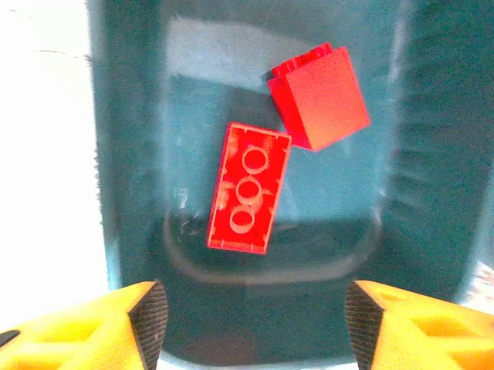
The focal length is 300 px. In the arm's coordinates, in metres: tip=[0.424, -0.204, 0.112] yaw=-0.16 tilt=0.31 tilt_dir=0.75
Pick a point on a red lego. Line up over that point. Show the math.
Red lego: at (255, 157)
Going straight down, the gripper lands at: (229, 225)
Gap right in the picture ≈ 0.015 m
Gap up in the picture ≈ 0.035 m
Picture right, in the arm's axes = (cos(yaw), sin(yaw)) = (cos(-0.16), sin(-0.16)) = (0.987, -0.159)
Picture up, in the arm's axes = (-sin(yaw), cos(yaw)) = (0.159, 0.987)
Move = gap right × picture right + gap up × picture up = 0.015 × (0.987, -0.159) + 0.035 × (0.159, 0.987) = (0.020, 0.032) m
New position = tip + move = (0.424, -0.204) + (0.020, 0.032) = (0.444, -0.172) m
Distance to move = √(0.020² + 0.032²) = 0.038 m
Lined up already (within 0.02 m)? 0.038 ≥ 0.02, so no
